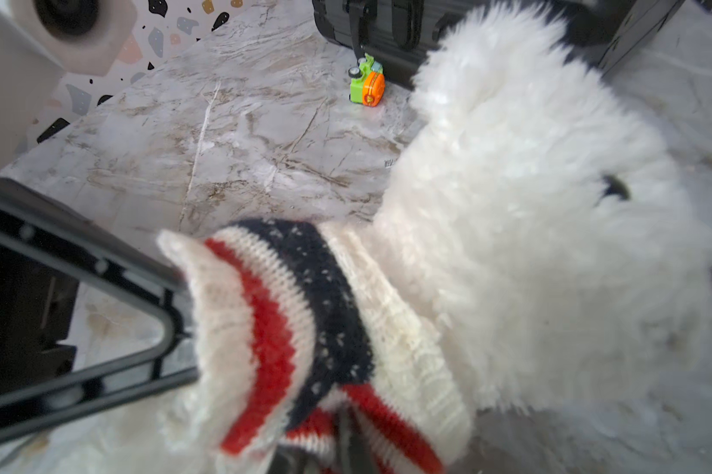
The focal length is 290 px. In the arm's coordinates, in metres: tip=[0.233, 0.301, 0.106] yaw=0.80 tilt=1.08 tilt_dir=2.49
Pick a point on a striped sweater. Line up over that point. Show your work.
Striped sweater: at (315, 342)
Where the gripper would land: (318, 420)
Offset right in the picture ≈ 0.007 m
Offset up in the picture ≈ 0.011 m
Picture right, in the arm's axes = (cos(yaw), sin(yaw)) = (cos(0.80), sin(0.80)) = (0.697, 0.717)
Picture up, in the arm's axes = (-sin(yaw), cos(yaw)) = (-0.717, 0.697)
Move = offset right × picture right + offset up × picture up = 0.007 × (0.697, 0.717) + 0.011 × (-0.717, 0.697) = (-0.003, 0.013) m
Target = tip + move = (0.233, 0.301) + (-0.003, 0.013) = (0.230, 0.314) m
Length of the move = √((-0.003)² + 0.013²) = 0.013 m
Already lined up (within 0.02 m)? 0.013 < 0.02, so yes
